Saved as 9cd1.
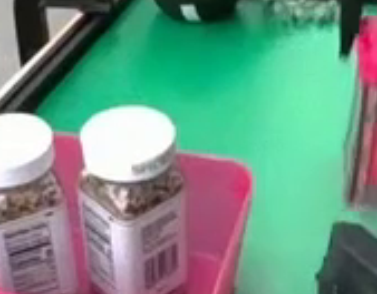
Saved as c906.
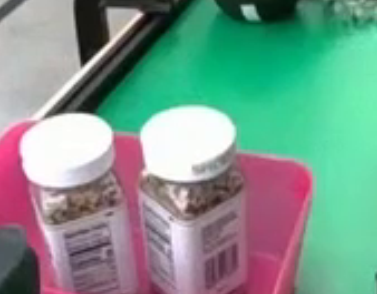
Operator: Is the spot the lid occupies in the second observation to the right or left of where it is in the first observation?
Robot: right
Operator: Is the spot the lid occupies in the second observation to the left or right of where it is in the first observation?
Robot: right
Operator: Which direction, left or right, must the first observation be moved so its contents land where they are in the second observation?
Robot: right
